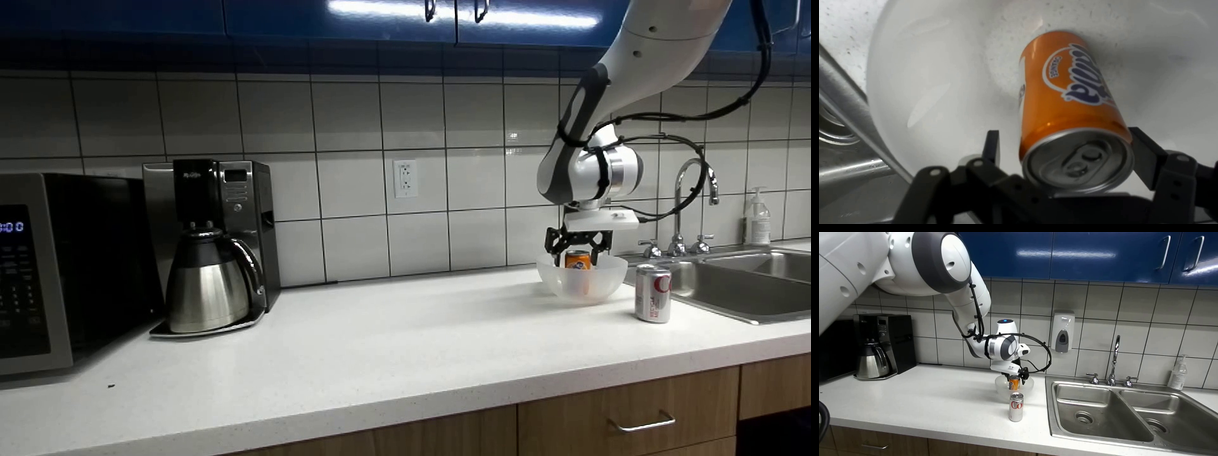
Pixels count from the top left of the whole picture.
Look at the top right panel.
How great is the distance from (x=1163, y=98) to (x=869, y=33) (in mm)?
251

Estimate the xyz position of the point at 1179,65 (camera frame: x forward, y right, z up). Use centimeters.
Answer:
(20.5, 13.1, 3.8)

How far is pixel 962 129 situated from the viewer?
0.21m

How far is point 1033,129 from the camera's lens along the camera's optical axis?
12.2cm

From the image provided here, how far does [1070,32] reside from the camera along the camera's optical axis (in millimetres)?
184

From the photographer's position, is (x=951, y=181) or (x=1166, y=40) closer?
(x=951, y=181)

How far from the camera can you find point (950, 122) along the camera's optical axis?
0.20 meters

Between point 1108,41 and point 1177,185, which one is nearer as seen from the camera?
point 1177,185

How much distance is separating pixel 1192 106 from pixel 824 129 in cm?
56.4

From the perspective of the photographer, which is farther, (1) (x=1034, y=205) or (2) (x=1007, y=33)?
(2) (x=1007, y=33)

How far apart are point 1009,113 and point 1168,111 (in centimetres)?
15.0

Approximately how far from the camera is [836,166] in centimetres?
47.9

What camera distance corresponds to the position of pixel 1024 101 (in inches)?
5.76

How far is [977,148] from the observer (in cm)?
21.9

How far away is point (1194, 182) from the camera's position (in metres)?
0.09

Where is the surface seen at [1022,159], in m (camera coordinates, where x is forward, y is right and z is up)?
(0.123, 0.002, -0.023)

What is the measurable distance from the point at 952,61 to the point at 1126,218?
0.15 meters
